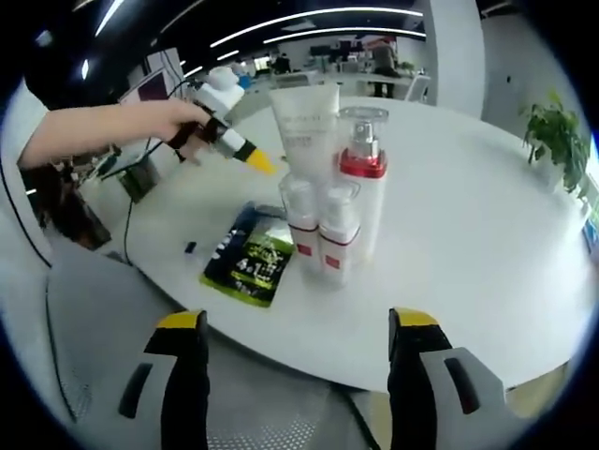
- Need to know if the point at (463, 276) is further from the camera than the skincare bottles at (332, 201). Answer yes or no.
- yes
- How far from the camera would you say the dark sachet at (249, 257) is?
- 25.8 centimetres
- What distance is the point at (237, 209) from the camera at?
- 34.2 centimetres
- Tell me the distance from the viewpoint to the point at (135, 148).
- 50.5 centimetres
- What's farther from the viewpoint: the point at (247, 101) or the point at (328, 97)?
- the point at (247, 101)
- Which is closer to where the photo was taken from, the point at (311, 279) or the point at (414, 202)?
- the point at (311, 279)
